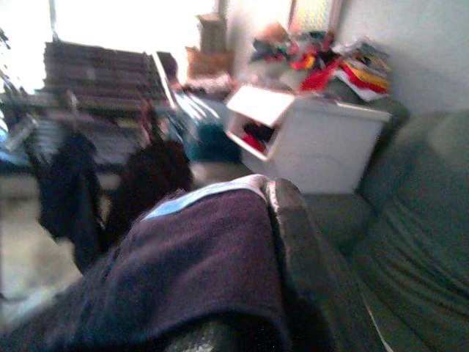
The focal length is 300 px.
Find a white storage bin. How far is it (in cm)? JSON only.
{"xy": [341, 146], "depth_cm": 83.9}
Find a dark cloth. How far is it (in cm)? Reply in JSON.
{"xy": [186, 265], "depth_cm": 6.2}
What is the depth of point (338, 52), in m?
1.158
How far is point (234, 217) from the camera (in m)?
0.069
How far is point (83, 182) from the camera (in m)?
0.559
